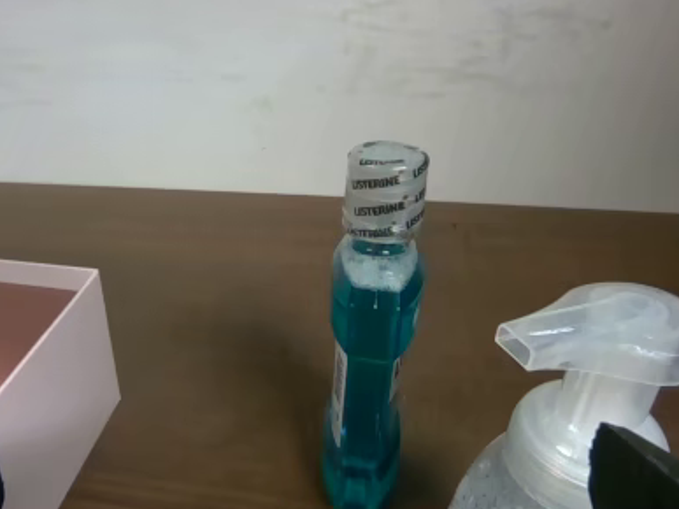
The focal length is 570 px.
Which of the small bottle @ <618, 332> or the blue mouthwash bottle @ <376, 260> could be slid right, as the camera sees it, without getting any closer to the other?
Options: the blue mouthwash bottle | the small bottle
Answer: the small bottle
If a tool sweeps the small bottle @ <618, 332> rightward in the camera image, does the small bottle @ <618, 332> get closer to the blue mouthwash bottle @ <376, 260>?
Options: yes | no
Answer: no
